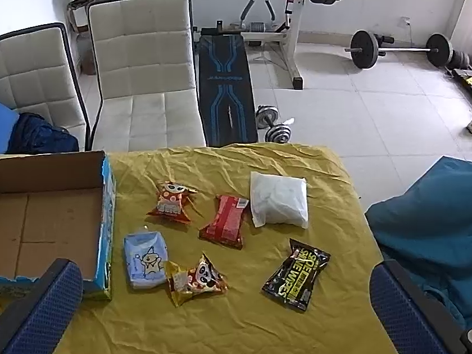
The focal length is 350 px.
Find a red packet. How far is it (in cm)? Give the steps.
Pixel: (226, 221)
Opposite edges: (219, 244), (233, 195)
Span in the image = sqrt((233 - 219)^2 + (244 - 195)^2) = 51 px
Physical span ≈ 9.7 cm
Depth = focal length * physical span / span in the image = 350 * 9.7 / 51 = 66.6 cm
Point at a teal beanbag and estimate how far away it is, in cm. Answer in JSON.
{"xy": [470, 237], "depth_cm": 61.1}
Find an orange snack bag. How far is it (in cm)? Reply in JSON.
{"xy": [172, 206], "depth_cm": 62.7}
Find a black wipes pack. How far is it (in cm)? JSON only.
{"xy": [296, 275], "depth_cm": 56.2}
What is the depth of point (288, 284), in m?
0.555
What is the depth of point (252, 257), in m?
0.601
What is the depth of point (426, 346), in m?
0.074
